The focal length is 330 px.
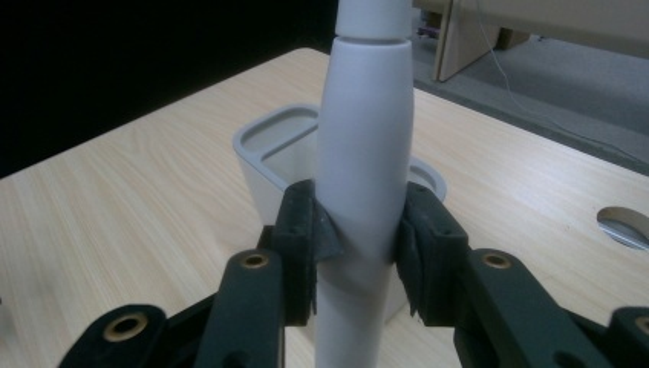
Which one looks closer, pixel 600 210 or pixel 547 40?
pixel 600 210

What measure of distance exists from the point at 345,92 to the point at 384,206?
0.031 meters

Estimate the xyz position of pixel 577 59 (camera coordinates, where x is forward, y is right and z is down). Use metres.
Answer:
(1.877, 1.444, -0.709)

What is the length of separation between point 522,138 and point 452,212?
15.6 centimetres

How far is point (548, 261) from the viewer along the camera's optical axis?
0.922 feet

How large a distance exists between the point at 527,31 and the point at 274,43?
3.437 ft

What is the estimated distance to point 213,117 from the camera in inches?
18.76

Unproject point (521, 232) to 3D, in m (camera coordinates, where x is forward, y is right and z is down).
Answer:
(0.304, 0.181, 0.045)

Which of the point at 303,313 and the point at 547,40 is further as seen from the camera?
the point at 547,40

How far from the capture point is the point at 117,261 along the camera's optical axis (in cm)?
31.1

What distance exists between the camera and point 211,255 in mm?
310

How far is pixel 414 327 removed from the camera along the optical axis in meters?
0.251

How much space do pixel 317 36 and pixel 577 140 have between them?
120.2cm

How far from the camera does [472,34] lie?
1721 mm

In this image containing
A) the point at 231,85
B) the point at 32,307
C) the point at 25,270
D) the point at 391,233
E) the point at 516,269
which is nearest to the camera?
the point at 516,269

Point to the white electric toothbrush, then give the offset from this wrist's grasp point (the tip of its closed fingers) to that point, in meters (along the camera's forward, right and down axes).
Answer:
(365,175), offset (-0.031, 0.001, -0.009)

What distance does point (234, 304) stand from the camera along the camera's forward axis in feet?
0.188

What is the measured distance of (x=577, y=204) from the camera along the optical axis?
32.1cm
